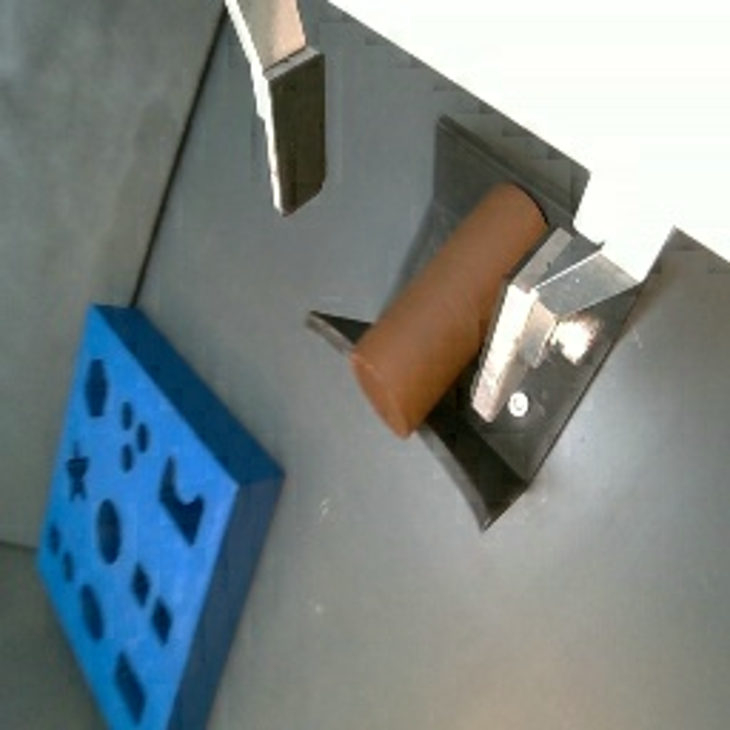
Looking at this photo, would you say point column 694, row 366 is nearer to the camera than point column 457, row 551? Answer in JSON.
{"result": true}
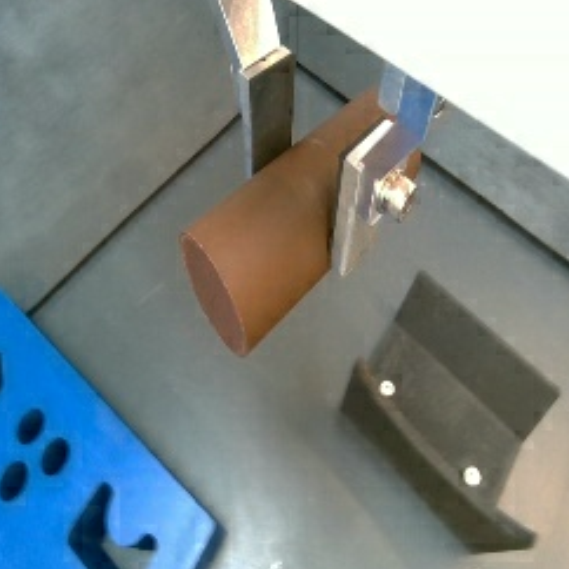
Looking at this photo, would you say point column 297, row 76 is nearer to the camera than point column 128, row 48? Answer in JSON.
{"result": false}
